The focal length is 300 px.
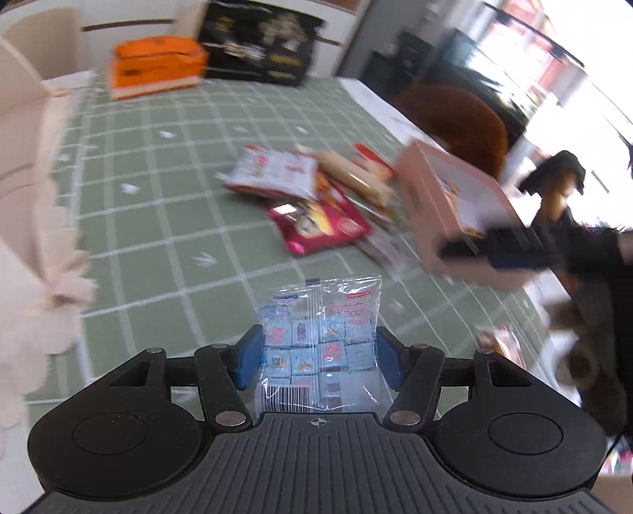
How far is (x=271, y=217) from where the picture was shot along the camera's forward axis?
0.877ft

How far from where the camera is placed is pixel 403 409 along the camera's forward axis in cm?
6.3

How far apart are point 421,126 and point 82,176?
1.127 meters

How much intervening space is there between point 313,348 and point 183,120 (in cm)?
34.7

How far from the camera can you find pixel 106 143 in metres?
0.261

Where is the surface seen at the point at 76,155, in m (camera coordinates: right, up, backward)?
(-0.272, 0.120, -0.235)

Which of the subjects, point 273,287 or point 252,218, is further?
point 252,218

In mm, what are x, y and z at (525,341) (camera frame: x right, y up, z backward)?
(284, -110, -319)

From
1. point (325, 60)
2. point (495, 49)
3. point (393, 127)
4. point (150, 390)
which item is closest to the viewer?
point (150, 390)

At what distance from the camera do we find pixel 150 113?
0.319 meters

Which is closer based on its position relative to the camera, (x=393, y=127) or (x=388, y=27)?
(x=393, y=127)

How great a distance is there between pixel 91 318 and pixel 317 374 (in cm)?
16.5

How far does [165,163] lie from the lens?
27.6 cm

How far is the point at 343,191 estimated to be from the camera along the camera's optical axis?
340mm

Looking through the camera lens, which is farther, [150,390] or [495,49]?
[495,49]

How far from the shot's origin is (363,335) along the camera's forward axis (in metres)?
0.136

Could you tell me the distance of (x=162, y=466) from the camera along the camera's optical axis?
0.041 metres

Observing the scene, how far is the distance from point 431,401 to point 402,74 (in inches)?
95.71

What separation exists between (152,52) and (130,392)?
457 millimetres

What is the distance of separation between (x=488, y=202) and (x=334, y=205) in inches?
12.96

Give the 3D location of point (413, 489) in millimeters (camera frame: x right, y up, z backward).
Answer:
(17, -40, -39)

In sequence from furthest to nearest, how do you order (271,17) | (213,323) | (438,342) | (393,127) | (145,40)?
1. (393,127)
2. (271,17)
3. (145,40)
4. (438,342)
5. (213,323)
